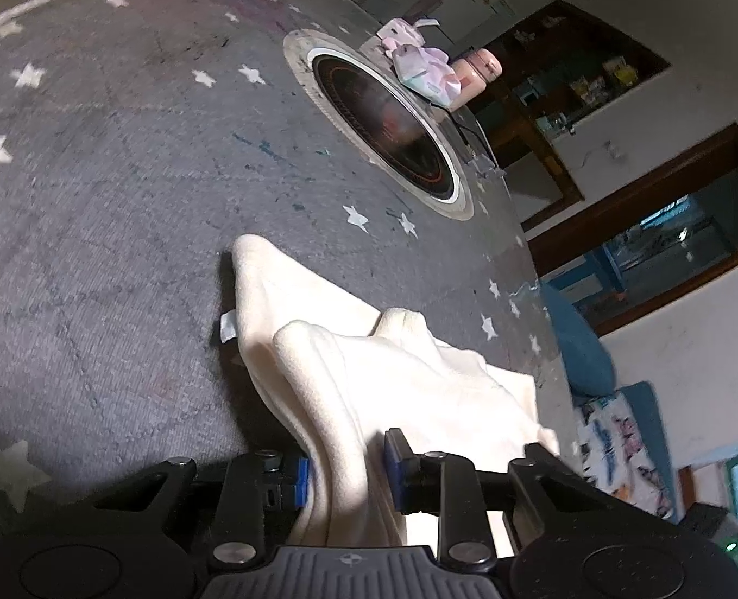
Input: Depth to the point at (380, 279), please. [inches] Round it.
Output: Around 11 in.
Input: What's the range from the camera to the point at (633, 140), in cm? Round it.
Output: That's 216 cm.
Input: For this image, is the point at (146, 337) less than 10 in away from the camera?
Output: yes
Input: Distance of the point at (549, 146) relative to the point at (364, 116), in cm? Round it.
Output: That's roughly 209 cm.
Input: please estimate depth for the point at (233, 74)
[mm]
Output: Estimated at 264 mm.
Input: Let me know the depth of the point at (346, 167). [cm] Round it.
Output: Estimated at 31 cm.
